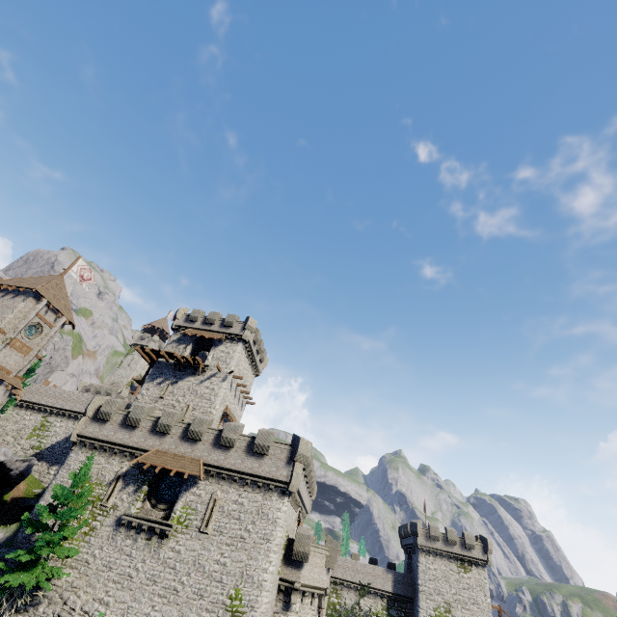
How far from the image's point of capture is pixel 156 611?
2038 centimetres

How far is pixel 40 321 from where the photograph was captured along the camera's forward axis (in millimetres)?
35969

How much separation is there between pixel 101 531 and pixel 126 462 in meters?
4.80

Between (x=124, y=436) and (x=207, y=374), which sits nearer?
(x=124, y=436)

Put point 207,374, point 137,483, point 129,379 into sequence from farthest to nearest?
point 129,379
point 207,374
point 137,483

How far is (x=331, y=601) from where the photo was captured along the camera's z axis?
1807 inches

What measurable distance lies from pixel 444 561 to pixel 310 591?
32.9m

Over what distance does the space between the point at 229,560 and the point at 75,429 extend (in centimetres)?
1779

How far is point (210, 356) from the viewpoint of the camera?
3856 centimetres

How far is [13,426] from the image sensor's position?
42.1 m

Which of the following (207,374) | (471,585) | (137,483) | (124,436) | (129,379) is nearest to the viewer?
(137,483)

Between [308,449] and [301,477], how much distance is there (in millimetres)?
3228

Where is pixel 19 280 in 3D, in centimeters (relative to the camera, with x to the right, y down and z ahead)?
(-3495, -344, 3734)

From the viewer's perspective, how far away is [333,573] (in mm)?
47500

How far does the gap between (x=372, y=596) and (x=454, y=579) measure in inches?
481

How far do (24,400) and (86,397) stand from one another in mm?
8879

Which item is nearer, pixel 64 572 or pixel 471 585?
pixel 64 572

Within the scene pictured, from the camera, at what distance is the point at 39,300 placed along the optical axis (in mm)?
35719

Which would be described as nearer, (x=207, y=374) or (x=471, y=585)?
(x=207, y=374)

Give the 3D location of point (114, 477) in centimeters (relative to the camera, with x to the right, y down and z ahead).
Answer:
(-1608, 1400, 2553)

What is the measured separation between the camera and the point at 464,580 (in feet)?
146

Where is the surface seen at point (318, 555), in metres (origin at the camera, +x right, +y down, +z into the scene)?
(0.85, 20.88, 26.05)

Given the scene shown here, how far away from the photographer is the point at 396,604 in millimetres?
45344
